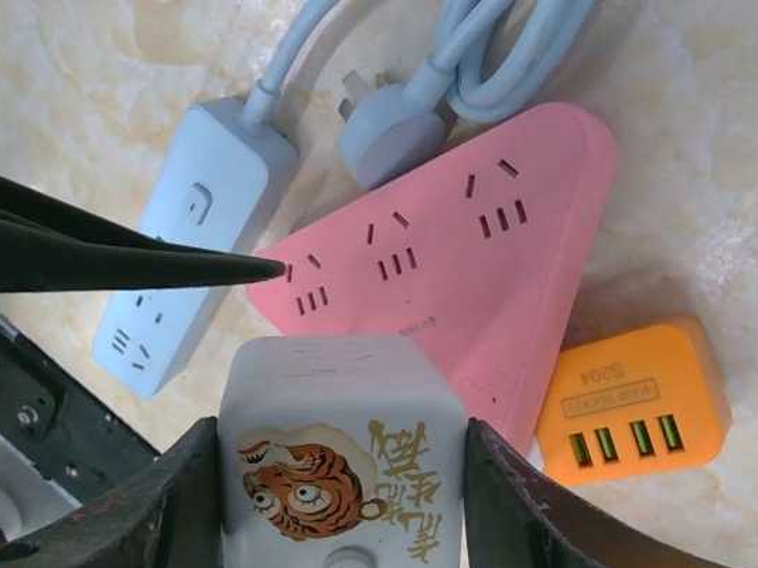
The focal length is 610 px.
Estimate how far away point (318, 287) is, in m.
0.239
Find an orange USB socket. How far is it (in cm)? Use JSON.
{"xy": [635, 416], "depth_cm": 20.9}
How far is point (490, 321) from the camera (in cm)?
20.0
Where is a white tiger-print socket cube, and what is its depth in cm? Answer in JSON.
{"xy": [340, 417], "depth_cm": 13.1}
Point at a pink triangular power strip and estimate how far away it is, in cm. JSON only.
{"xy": [444, 262], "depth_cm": 20.7}
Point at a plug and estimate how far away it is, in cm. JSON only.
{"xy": [395, 133], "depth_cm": 20.4}
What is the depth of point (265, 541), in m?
0.136
